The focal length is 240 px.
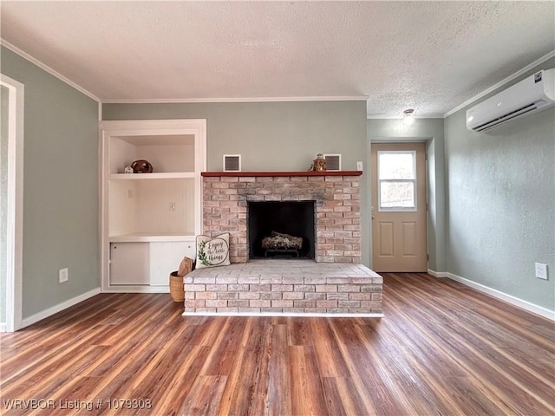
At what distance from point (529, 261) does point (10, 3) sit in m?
4.38

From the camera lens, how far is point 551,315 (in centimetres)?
202

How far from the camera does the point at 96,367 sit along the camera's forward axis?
1428 millimetres

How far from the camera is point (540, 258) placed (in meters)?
2.14

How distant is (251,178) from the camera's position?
267 centimetres

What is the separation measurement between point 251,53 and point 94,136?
6.74ft

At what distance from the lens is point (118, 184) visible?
9.55ft

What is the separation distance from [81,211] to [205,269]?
4.71ft

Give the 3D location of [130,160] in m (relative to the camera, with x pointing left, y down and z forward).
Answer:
(1.93, -0.62, 3.16)

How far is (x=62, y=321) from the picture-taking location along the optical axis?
6.62 feet

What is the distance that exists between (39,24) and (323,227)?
2.75m

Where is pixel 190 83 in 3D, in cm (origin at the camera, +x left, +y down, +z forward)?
(87, -124, 241)

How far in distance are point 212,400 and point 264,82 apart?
8.22ft

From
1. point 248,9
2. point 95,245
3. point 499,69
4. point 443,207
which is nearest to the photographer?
point 248,9

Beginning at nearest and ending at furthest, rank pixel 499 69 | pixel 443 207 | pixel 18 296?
1. pixel 18 296
2. pixel 499 69
3. pixel 443 207

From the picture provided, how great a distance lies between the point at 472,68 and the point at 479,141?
38.1 inches

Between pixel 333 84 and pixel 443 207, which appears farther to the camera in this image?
pixel 443 207

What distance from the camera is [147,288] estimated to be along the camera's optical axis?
277cm

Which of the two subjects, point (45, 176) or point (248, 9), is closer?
point (248, 9)

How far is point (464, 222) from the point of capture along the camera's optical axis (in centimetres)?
301

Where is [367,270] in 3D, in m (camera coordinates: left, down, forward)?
(-0.87, 0.61, 2.34)

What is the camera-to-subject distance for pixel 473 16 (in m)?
1.56

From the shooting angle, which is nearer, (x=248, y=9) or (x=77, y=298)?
(x=248, y=9)
